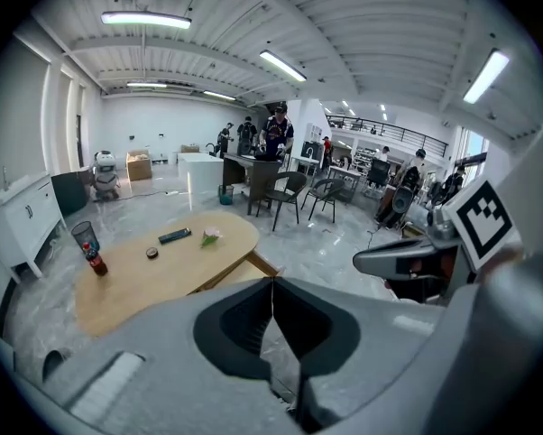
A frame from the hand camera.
distance from camera to the table at [160, 271]: 0.46m
viewer distance to the surface at [155, 161]: 3.90m
the surface at [307, 116] depth value: 3.72m
